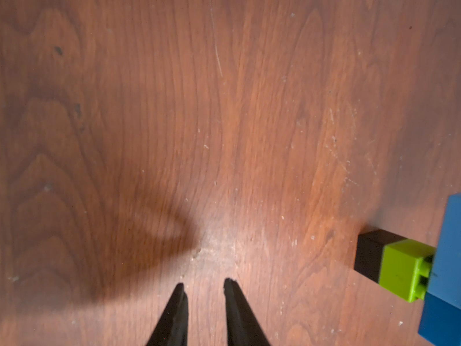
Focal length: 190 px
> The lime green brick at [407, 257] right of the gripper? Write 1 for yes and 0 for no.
1
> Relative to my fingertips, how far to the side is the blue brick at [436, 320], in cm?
Roughly 14.9 centimetres to the right.
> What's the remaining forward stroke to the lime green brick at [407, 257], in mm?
Still 35 millimetres.
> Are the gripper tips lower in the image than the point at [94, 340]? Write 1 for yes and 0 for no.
0.
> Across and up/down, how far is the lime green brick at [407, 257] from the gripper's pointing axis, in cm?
You'd move 14.1 centimetres to the right and 2.3 centimetres down.
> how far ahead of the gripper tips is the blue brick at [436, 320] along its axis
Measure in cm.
1.0 centimetres forward.
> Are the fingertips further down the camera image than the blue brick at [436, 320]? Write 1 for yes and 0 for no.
0.
